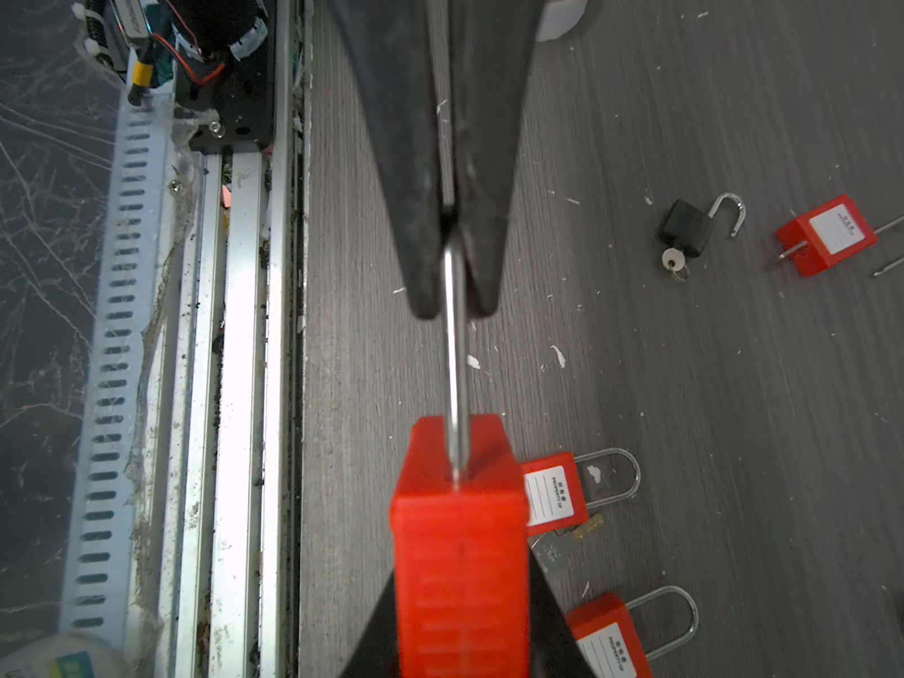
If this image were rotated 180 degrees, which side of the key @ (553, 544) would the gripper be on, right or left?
right

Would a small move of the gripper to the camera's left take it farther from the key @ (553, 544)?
yes

